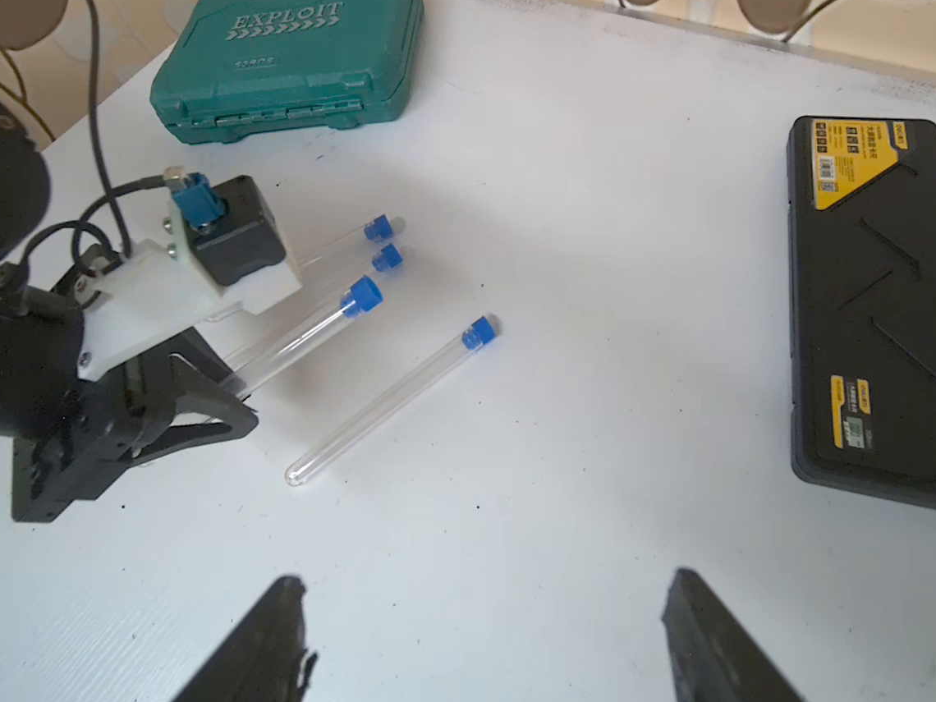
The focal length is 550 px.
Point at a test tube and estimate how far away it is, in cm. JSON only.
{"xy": [462, 346], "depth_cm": 39.1}
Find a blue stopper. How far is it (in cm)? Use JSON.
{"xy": [364, 295], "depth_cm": 35.7}
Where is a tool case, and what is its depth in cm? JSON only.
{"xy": [292, 55], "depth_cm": 52.8}
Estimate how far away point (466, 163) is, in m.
0.487
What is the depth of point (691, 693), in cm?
8.4
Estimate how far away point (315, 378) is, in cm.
39.9
